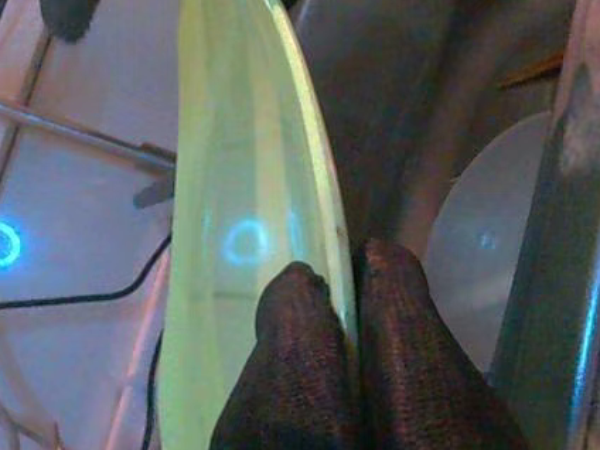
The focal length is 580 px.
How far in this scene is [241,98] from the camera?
0.193 meters

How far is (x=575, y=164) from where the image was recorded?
0.142m

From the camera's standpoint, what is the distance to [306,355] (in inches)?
2.76

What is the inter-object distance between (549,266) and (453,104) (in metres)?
0.441

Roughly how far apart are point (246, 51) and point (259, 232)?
2.22 inches

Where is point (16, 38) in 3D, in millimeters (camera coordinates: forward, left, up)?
(527, 256, 167)

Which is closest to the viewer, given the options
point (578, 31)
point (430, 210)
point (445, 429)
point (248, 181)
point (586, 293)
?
point (445, 429)

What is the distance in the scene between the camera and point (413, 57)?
1.806 feet

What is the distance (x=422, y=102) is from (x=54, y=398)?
17.44 inches

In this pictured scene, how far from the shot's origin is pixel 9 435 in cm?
49.4

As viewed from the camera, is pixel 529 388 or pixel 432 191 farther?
pixel 432 191

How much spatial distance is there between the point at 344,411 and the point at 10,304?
0.452 metres

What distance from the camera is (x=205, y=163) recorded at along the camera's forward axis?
0.233 meters

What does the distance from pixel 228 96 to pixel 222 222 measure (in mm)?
46

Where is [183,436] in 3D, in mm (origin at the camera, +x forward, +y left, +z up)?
(232, 48, -87)

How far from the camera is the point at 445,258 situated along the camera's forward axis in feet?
1.448

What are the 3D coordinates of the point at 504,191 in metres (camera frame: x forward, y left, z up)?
(0.412, -0.144, 0.023)

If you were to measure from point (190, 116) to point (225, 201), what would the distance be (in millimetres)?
46

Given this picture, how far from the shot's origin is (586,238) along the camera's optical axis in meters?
0.132

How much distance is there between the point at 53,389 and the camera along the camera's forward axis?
0.527m

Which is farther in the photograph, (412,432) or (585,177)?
(585,177)

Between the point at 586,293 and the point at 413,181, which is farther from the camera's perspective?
the point at 413,181

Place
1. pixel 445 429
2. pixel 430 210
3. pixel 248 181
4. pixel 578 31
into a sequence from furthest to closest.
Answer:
pixel 430 210 → pixel 248 181 → pixel 578 31 → pixel 445 429
